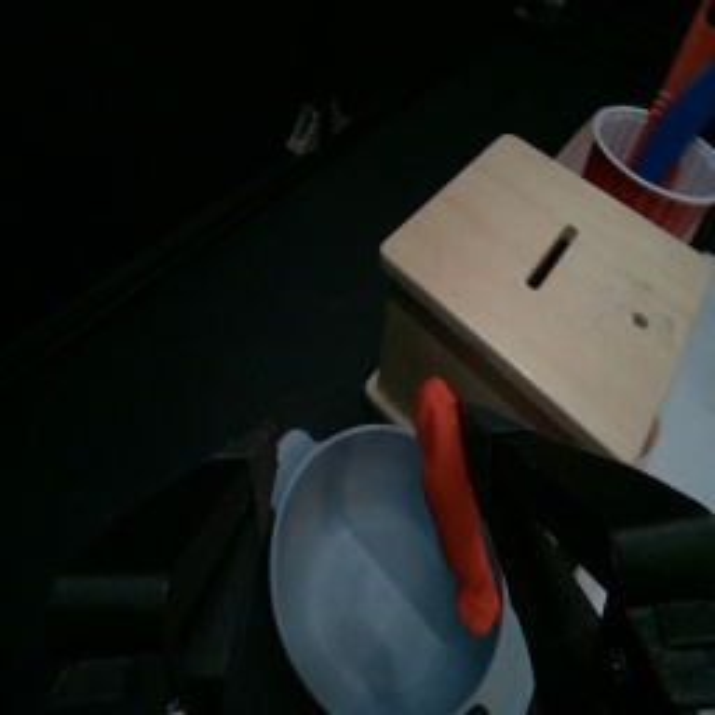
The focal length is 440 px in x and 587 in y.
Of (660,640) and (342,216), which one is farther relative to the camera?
(342,216)

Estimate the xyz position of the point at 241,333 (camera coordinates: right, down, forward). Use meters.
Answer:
(-0.112, -0.021, 0.410)

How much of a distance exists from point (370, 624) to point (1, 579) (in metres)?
0.26

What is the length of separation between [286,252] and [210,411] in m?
0.16

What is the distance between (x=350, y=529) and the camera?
1.026 feet

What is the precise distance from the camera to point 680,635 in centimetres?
6.8

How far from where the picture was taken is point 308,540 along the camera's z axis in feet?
0.96

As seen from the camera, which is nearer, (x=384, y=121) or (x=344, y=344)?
(x=344, y=344)

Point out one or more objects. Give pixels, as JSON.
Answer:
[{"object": "wooden box", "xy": [546, 294]}, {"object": "ring", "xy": [448, 504]}]

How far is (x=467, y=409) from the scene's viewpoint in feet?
0.44

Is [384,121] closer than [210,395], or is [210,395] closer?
[210,395]

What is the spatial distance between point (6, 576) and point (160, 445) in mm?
117

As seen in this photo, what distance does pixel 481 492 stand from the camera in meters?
0.13

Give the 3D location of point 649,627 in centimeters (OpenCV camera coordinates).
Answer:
(4.7, 3.2, 6.9)

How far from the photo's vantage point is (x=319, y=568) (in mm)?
299

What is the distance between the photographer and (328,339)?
0.41 metres

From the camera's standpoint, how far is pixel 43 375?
0.38 m

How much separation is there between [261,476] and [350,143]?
496 millimetres
